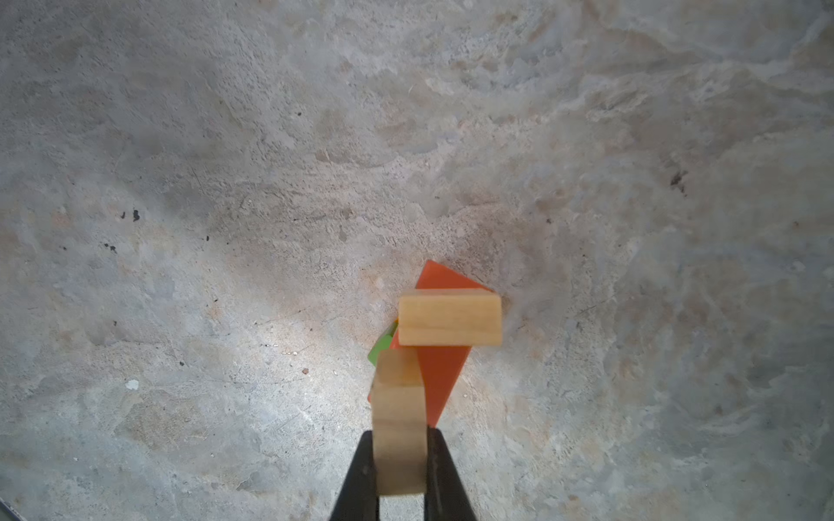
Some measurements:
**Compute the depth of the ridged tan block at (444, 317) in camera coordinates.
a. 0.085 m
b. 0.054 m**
a. 0.085 m

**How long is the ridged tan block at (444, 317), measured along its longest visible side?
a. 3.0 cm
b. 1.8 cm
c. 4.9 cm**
a. 3.0 cm

